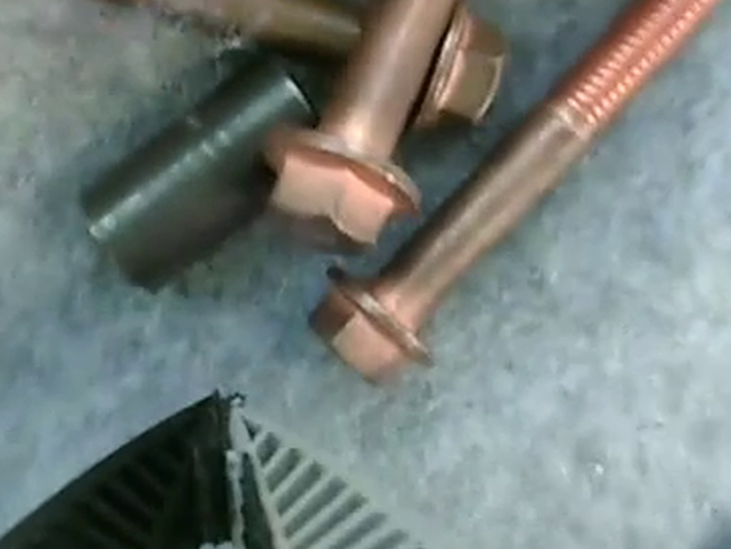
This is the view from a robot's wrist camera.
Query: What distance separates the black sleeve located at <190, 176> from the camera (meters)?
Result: Roughly 0.122 m.
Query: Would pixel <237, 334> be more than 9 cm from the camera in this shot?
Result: yes
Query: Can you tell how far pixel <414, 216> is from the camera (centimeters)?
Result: I'd estimate 14.0 cm.
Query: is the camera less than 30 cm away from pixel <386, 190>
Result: yes
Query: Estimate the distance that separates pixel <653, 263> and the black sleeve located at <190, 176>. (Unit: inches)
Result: roughly 2.8 in
